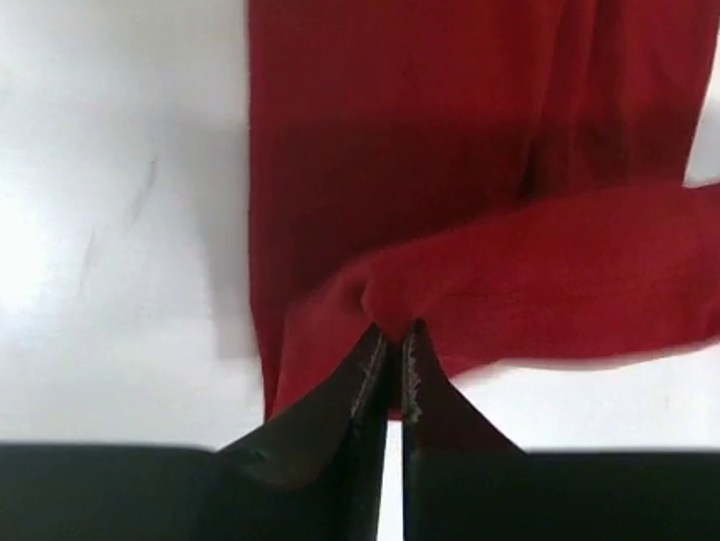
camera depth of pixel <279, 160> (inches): 9
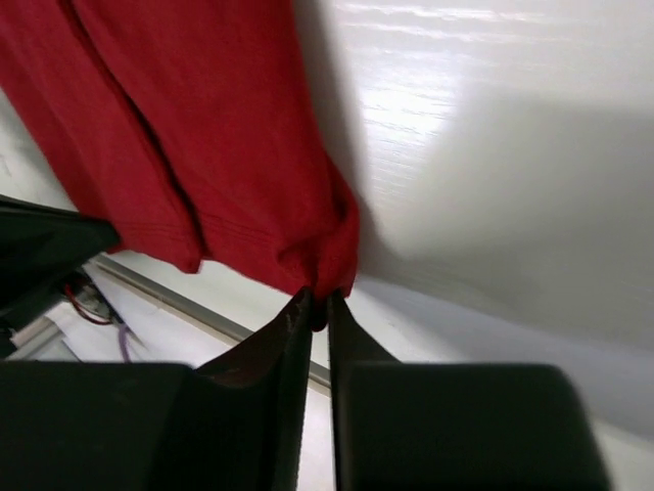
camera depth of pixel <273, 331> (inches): 4
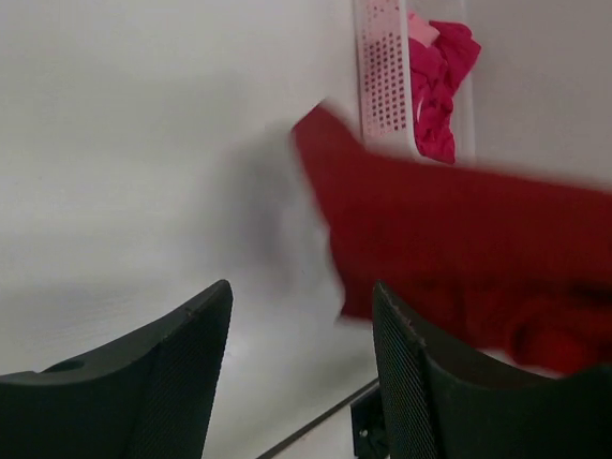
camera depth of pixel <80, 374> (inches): 3
